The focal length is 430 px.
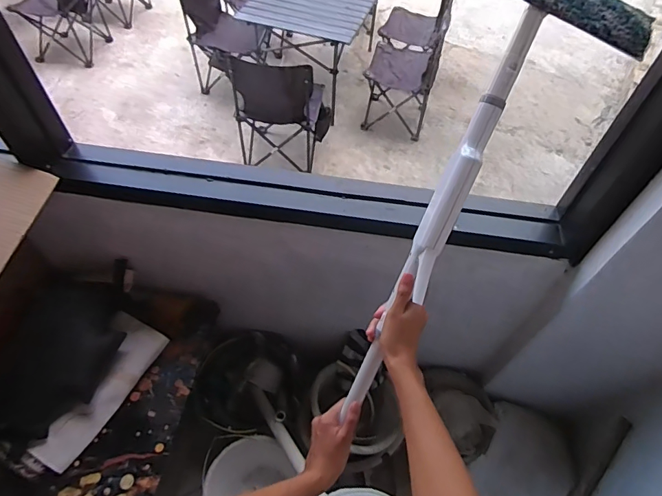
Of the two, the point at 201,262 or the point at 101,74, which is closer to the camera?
the point at 201,262

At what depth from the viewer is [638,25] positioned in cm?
46.7

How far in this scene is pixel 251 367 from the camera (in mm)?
1307

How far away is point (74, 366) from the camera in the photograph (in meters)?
0.951

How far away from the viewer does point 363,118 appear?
2.269 meters

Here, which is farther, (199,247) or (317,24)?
(317,24)

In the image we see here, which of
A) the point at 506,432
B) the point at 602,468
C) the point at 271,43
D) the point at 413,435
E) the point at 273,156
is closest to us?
the point at 413,435

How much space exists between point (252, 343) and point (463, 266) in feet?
2.306

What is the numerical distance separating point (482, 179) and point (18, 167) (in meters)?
1.884

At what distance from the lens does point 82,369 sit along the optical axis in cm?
94.6

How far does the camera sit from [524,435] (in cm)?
114.9

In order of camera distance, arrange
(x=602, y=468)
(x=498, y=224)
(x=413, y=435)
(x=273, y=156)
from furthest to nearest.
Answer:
(x=273, y=156), (x=602, y=468), (x=498, y=224), (x=413, y=435)

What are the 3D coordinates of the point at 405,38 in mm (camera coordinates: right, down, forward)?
(420, -1166, 2393)

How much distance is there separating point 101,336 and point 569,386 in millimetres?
1090

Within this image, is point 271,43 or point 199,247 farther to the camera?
point 271,43

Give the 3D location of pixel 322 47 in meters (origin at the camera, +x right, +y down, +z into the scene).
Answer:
(-0.051, -1.228, 2.650)

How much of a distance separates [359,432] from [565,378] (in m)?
0.530

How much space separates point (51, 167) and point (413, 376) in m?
0.789

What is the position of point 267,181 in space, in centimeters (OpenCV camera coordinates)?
(-12.7, -13.5, 87.1)

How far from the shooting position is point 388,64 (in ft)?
7.025

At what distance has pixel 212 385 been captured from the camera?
1.227 metres

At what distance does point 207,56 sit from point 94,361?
1.885 meters

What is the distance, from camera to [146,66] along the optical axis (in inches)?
99.03
